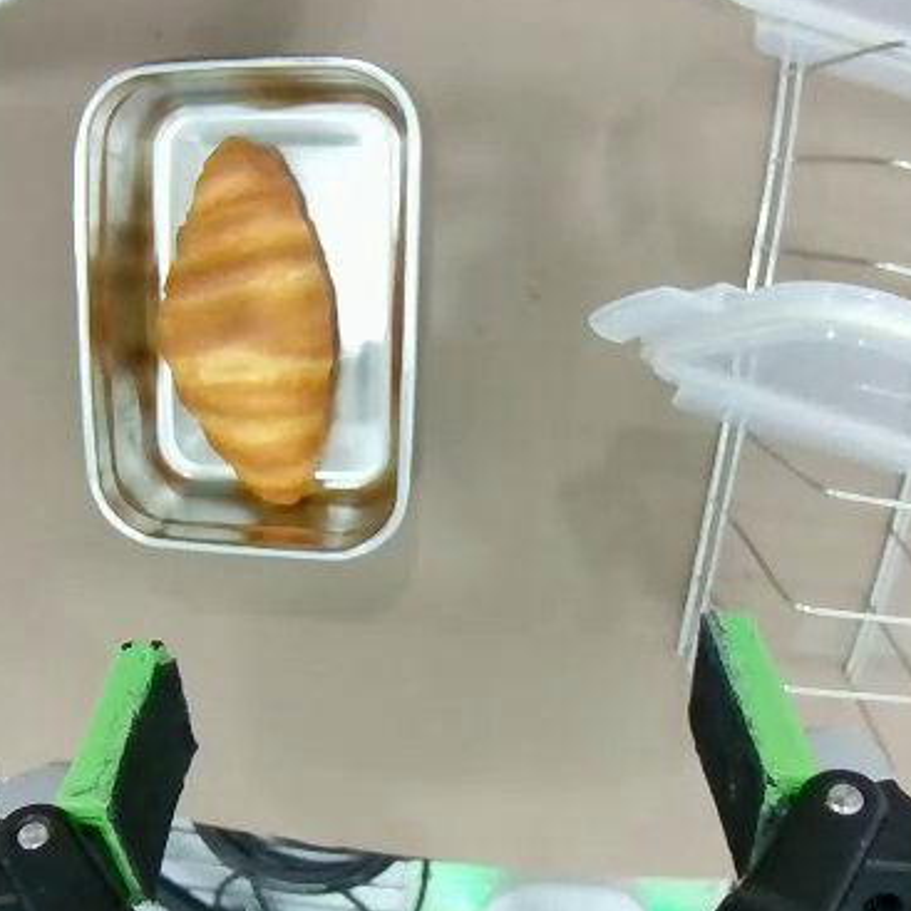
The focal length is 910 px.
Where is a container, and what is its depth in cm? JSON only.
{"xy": [341, 120], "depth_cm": 35.2}
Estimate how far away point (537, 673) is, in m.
0.41
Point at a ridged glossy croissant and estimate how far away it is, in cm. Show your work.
Location: (249, 338)
Endpoints: (246, 140), (246, 487)
Size in pixels = 487 - 140 = 347 px
Physical size ≈ 13.8 cm
Depth = focal length · physical size / size in pixels = 910 · 13.8 / 347 = 36.2 cm
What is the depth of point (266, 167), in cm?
33.5
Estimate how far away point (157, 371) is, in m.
0.38
